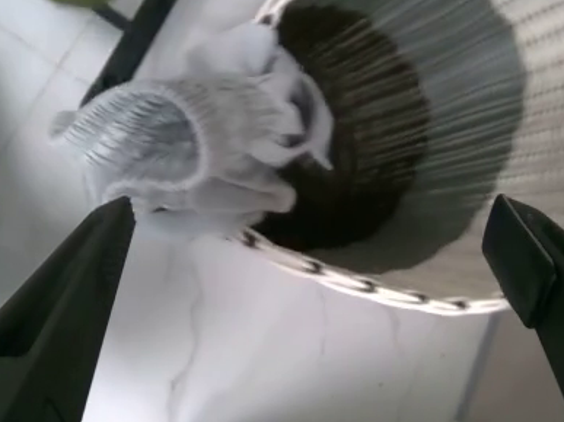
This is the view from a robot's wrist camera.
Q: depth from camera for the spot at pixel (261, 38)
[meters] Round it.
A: Somewhere near 0.27 meters.
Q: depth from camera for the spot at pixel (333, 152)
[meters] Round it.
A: Somewhere near 0.78 meters.
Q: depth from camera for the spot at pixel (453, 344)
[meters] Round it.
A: Somewhere near 0.98 meters.
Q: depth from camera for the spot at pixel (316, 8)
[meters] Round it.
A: Somewhere near 0.63 meters.
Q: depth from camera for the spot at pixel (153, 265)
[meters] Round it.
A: Somewhere near 0.68 meters.
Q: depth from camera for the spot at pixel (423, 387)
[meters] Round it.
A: Somewhere near 0.94 meters.
